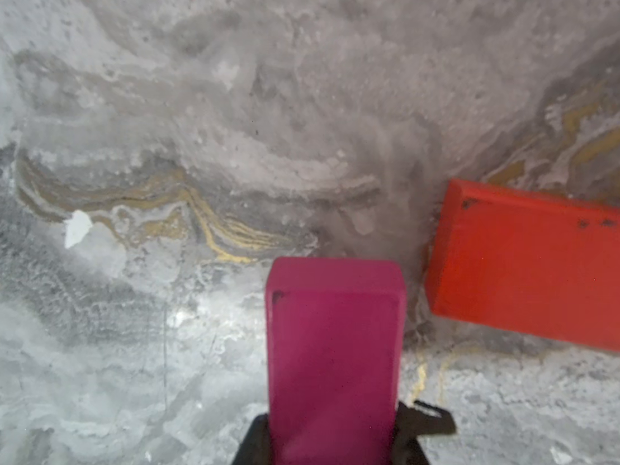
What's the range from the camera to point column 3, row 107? 10.5 cm
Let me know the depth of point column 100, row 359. 12.6 cm
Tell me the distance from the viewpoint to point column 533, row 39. 8.0 cm
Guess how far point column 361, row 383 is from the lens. 7.8 cm
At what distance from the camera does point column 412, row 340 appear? 10.6 cm
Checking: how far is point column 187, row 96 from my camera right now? 9.6 cm
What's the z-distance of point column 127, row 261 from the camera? 11.3 cm
